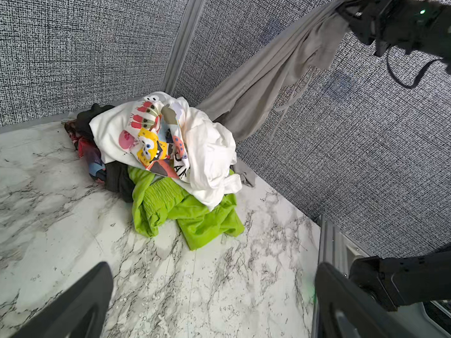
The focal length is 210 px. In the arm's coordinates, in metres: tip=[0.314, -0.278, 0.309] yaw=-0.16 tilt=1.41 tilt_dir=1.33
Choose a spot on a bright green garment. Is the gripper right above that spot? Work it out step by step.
Bright green garment: pixel (163, 200)
Spot straight below the gripper: below the image
Offset right in the image ≈ 0.013 m
Offset up in the image ≈ 0.226 m
Image right, in the arm's axes = (cos(yaw), sin(yaw)) = (cos(-0.16), sin(-0.16)) = (0.987, -0.159)
Image up, in the arm's axes = (-sin(yaw), cos(yaw)) = (0.159, 0.987)
Move = offset right · image right + offset up · image up = 0.013 · (0.987, -0.159) + 0.226 · (0.159, 0.987) = (0.049, 0.221) m
New position = tip + move = (0.314, -0.278) + (0.049, 0.221) = (0.363, -0.057) m
Distance to move = √(0.049² + 0.221²) = 0.226 m
Lined up (within 0.02 m)? 0.226 ≥ 0.02, so no
